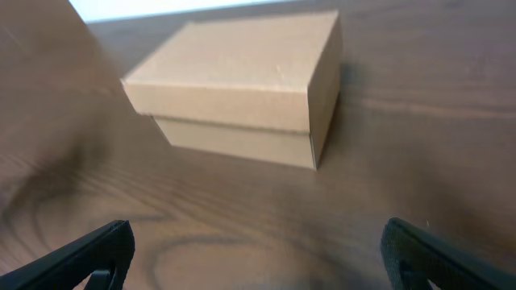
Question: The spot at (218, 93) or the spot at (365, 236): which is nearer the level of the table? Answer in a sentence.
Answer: The one that's lower is the spot at (365, 236).

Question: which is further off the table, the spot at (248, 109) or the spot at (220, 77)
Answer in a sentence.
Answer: Of the spot at (248, 109) and the spot at (220, 77), the spot at (220, 77) is higher.

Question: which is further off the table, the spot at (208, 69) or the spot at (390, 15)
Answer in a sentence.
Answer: Of the spot at (208, 69) and the spot at (390, 15), the spot at (208, 69) is higher.

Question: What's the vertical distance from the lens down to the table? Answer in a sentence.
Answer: The camera is 8.6 inches above the table.

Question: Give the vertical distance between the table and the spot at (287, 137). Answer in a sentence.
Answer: The spot at (287, 137) is 1.9 inches above the table.

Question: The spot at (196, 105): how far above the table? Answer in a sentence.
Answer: The spot at (196, 105) is 3.2 inches above the table.

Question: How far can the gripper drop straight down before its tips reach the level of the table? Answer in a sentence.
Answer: The tool tip's height over the table is 5.1 inches.

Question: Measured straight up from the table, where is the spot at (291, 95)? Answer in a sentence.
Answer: Measured up from the table, the spot at (291, 95) is at 3.8 inches.

